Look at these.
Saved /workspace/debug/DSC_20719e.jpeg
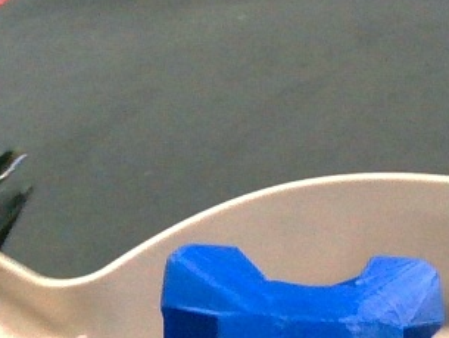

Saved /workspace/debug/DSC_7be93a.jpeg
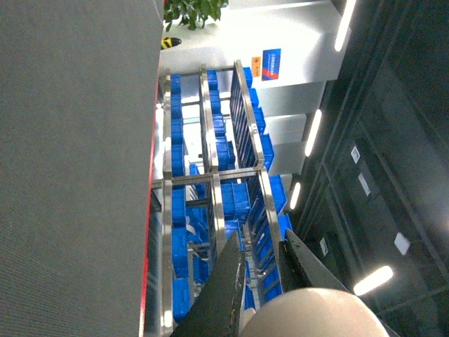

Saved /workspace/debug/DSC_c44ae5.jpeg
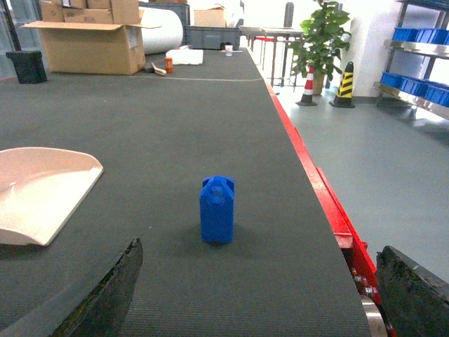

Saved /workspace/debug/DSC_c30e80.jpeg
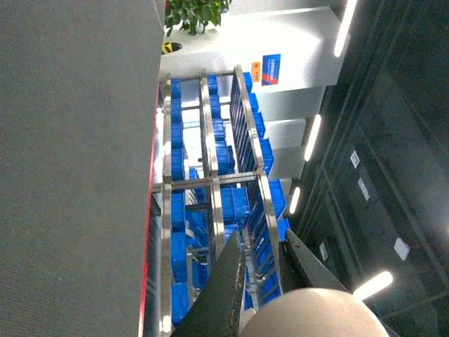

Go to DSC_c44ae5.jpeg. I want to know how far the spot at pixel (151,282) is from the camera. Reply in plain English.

The camera is 34.4 centimeters from the spot at pixel (151,282).

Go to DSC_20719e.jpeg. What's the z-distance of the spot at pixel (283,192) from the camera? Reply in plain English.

About 20.0 centimeters.

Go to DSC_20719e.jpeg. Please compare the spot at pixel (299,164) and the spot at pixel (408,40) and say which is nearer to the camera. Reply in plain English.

The nearer one is the spot at pixel (299,164).

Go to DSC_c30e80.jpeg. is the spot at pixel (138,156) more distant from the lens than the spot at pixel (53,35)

yes

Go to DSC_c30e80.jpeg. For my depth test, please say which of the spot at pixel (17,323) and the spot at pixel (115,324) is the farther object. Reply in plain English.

The spot at pixel (115,324), I'd say.

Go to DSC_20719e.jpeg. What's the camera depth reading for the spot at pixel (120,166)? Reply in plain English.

Approximately 64.0 centimeters.

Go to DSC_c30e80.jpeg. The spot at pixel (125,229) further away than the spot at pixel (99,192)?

yes

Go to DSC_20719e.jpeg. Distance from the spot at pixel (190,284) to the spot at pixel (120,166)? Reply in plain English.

They're about 56.4 centimeters apart.

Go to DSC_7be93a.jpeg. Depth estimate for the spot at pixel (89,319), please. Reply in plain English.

Roughly 37.7 centimeters.

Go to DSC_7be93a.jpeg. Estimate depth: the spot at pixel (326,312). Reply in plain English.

6.4 centimeters or so.

